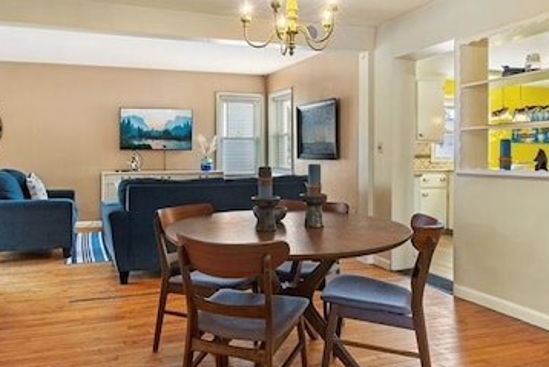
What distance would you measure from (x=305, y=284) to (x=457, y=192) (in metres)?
2.02

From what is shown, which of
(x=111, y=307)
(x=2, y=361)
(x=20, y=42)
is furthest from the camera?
(x=20, y=42)

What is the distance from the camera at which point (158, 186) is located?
4.18 m

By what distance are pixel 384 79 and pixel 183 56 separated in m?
2.91

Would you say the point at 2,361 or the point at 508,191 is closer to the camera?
the point at 2,361

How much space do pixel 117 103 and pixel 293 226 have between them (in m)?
5.46

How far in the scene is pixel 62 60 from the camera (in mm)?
6522

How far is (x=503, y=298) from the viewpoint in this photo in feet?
12.1

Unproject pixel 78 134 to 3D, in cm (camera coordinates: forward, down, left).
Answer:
(698, -77, 304)

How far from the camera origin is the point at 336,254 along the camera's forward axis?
2.00 m

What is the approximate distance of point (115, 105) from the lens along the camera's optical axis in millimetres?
7172

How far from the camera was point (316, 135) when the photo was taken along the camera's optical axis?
6307mm

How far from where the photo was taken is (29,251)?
490 cm

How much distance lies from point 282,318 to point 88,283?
102 inches

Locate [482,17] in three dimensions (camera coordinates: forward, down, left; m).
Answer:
(3.71, -1.29, -1.59)

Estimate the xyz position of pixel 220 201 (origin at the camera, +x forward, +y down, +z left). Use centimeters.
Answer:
(446, 16, 53)

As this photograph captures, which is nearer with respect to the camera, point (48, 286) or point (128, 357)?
point (128, 357)

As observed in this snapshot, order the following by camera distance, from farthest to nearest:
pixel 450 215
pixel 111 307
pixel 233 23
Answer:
1. pixel 450 215
2. pixel 233 23
3. pixel 111 307

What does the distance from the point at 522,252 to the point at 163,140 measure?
544 cm

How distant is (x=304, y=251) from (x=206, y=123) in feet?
20.0

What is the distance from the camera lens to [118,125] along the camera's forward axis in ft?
23.6

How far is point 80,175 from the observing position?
7.02 meters
